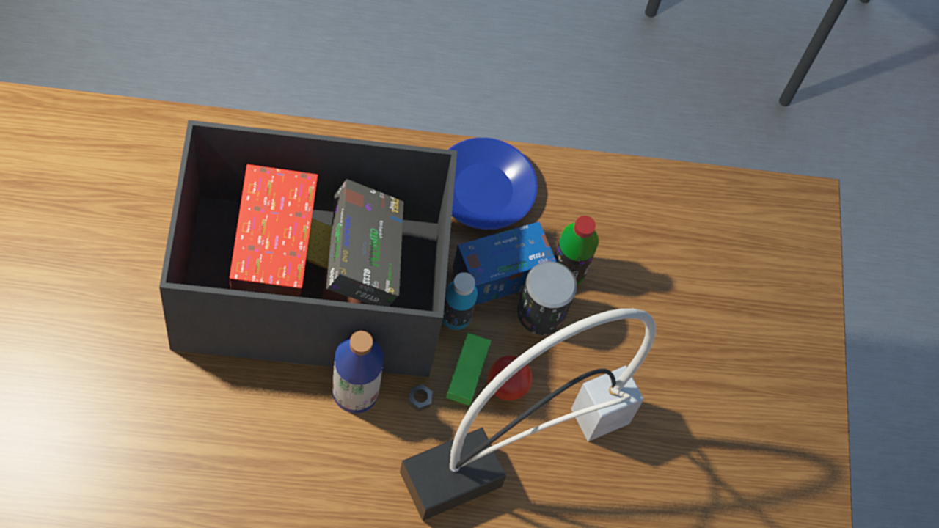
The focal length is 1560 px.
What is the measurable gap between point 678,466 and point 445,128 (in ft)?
4.623

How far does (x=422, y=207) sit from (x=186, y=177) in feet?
1.219

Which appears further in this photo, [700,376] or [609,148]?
[609,148]

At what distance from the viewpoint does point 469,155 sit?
2455 mm

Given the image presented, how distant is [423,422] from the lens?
7.441 ft

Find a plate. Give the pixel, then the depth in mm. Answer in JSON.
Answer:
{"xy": [491, 183], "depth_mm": 2446}

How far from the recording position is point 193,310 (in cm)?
213.9

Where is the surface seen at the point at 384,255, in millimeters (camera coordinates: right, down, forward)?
(-120, -12, 2203)

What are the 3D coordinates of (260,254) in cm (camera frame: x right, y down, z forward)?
(-29.0, -1.3, 216.3)

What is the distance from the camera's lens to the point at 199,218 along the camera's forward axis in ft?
7.766

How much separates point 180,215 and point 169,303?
4.99 inches

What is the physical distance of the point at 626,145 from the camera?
353.7 centimetres

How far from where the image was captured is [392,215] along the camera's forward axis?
2259mm

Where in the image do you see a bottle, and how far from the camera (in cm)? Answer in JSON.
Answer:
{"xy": [577, 246], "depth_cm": 228.1}

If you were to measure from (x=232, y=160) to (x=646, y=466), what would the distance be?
0.750 meters

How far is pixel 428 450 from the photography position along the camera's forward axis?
2191mm

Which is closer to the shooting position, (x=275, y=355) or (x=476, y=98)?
(x=275, y=355)

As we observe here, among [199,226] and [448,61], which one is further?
[448,61]

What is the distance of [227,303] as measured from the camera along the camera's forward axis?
6.925 feet
